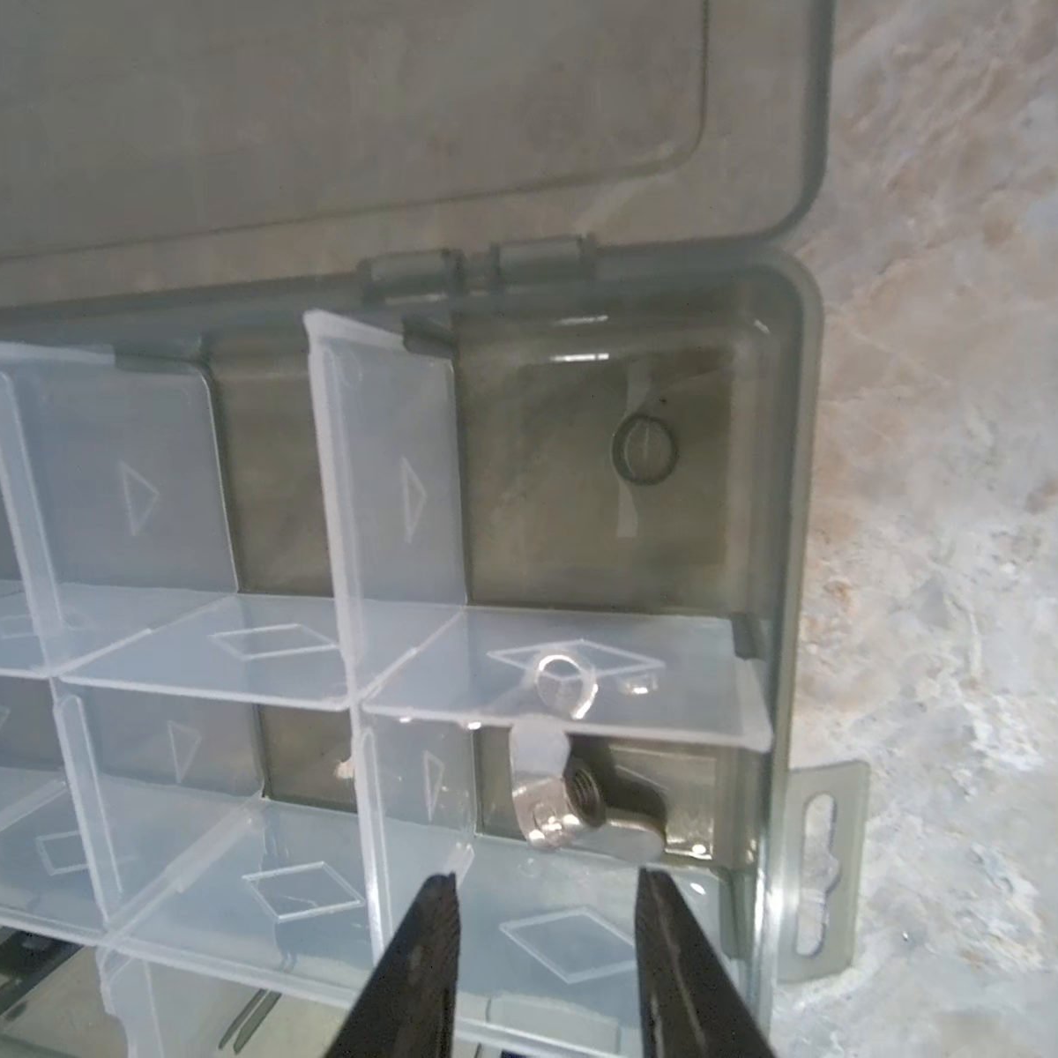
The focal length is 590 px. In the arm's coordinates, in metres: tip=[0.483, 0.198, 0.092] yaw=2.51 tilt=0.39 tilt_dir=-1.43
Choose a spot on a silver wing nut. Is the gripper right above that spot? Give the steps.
Silver wing nut: pixel (577, 804)
Going straight down, the gripper lands at: (609, 726)
Error right in the image ≈ -0.005 m
Error up in the image ≈ -0.014 m
Image right, in the arm's axes = (cos(yaw), sin(yaw)) = (cos(2.51), sin(2.51)) = (-0.807, 0.590)
Image up, in the arm's axes = (-sin(yaw), cos(yaw)) = (-0.590, -0.807)
Move = error right · image right + error up · image up = -0.005 · (-0.807, 0.590) + (-0.014) · (-0.590, -0.807) = (0.012, 0.008) m
Target = tip + move = (0.483, 0.198) + (0.012, 0.008) = (0.495, 0.206) m
Distance to move = √(0.012² + 0.008²) = 0.014 m
Lined up (within 0.02 m)? 0.014 < 0.02, so yes
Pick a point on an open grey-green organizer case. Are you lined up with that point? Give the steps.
Open grey-green organizer case: pixel (793, 548)
Going straight down, the gripper lands at: (609, 726)
Error right in the image ≈ 0.037 m
Error up in the image ≈ 0.053 m
Image right, in the arm's axes = (cos(yaw), sin(yaw)) = (cos(2.51), sin(2.51)) = (-0.807, 0.590)
Image up, in the arm's axes = (-sin(yaw), cos(yaw)) = (-0.590, -0.807)
Move = error right · image right + error up · image up = 0.037 · (-0.807, 0.590) + 0.053 · (-0.590, -0.807) = (-0.061, -0.021) m
Target = tip + move = (0.483, 0.198) + (-0.061, -0.021) = (0.422, 0.177) m
Distance to move = √((-0.061)² + (-0.021)²) = 0.065 m
Lined up (within 0.02 m)? 0.065 ≥ 0.02, so no
